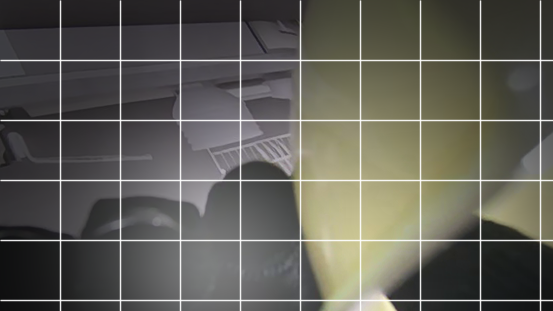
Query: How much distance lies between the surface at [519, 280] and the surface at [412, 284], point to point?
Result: about 1.6 centimeters
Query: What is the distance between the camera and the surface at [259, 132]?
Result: about 53.3 centimeters
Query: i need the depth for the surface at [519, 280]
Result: about 7.6 centimeters
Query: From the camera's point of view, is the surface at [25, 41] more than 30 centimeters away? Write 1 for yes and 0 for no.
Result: 1
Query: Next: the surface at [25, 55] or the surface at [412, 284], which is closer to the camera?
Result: the surface at [412, 284]
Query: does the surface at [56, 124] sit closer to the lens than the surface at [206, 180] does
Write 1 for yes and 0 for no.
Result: 1
